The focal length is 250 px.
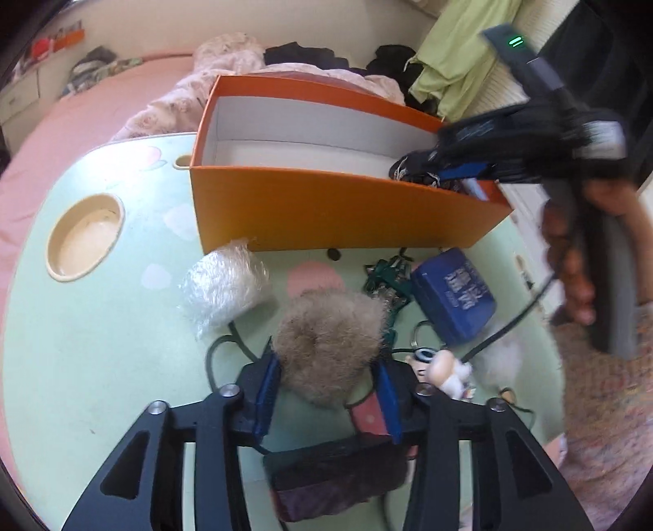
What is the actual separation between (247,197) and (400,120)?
21.7 centimetres

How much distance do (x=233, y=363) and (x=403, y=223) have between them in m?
0.144

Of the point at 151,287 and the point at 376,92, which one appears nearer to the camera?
the point at 151,287

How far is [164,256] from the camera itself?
142 mm

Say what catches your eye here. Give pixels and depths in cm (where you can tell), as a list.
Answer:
- blue tin (453, 294): 17.2 cm
- green table (102, 347)
- brown pompom (331, 347): 10.7 cm
- black pouch (335, 478)
- white pompom (498, 355): 19.0 cm
- orange box (327, 213): 14.4 cm

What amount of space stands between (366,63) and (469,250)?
4.245 feet

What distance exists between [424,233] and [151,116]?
1.348 feet

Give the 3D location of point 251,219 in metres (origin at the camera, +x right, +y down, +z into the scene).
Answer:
(-0.042, -0.033, 0.135)

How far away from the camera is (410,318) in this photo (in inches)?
7.03

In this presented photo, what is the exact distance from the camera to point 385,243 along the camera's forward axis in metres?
0.195

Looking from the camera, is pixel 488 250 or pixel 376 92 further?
pixel 376 92

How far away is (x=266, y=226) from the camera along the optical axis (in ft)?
0.473

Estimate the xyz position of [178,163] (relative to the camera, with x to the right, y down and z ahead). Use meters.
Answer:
(-0.134, -0.104, 0.182)

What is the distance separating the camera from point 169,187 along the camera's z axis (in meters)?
0.168

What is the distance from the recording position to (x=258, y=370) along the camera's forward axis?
90mm

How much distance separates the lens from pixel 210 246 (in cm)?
14.8

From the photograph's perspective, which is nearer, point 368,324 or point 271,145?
point 368,324

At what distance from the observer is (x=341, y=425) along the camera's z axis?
0.129 metres
